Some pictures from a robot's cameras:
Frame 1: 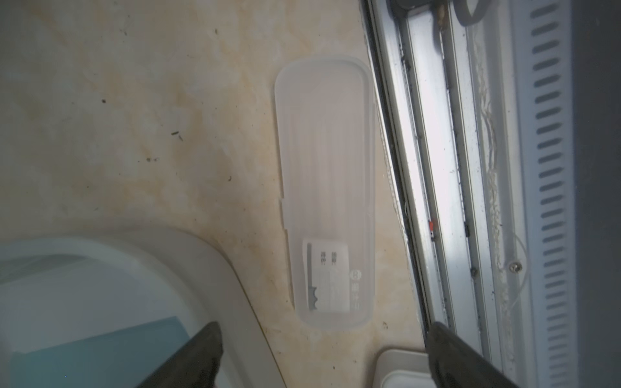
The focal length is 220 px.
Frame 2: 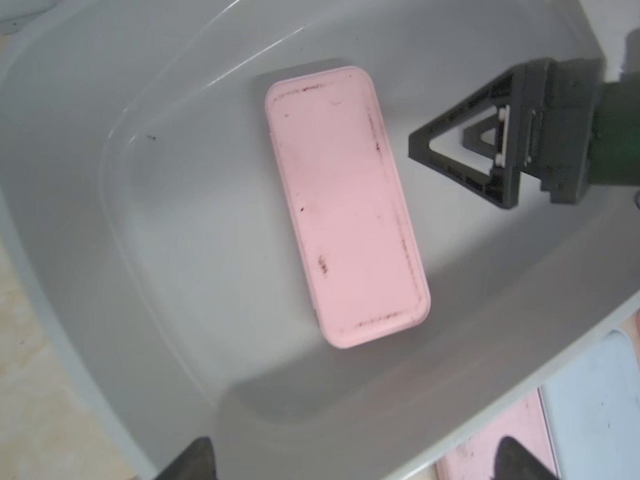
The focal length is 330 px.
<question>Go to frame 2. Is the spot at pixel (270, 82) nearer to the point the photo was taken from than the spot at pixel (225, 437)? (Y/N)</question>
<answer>N.</answer>
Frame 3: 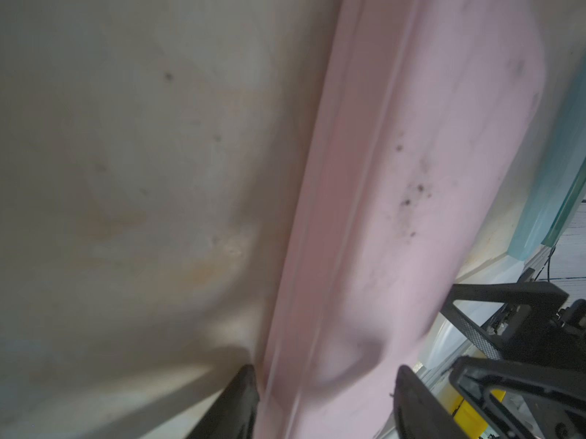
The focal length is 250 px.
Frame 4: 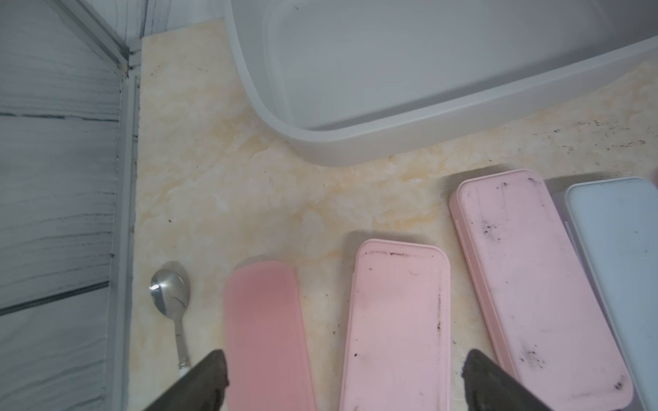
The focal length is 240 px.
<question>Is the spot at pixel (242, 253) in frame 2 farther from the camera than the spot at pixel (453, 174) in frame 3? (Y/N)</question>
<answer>Y.</answer>
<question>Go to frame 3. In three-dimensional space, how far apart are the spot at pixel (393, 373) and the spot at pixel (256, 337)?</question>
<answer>6.3 cm.</answer>
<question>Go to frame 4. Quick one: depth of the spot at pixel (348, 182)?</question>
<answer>26.8 cm.</answer>
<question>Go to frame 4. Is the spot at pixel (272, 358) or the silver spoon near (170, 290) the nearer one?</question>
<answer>The spot at pixel (272, 358).</answer>
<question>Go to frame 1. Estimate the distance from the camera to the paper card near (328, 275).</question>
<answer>19.3 cm.</answer>
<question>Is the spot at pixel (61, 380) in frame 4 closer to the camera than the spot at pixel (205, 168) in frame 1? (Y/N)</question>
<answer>N.</answer>
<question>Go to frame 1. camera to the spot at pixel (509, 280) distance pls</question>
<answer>20.3 cm.</answer>
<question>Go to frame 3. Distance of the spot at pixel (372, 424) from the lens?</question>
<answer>11.6 cm.</answer>
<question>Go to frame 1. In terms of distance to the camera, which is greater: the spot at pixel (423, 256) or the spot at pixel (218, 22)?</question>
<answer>The spot at pixel (423, 256).</answer>
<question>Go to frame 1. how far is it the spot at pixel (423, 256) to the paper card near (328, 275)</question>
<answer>9.0 cm.</answer>
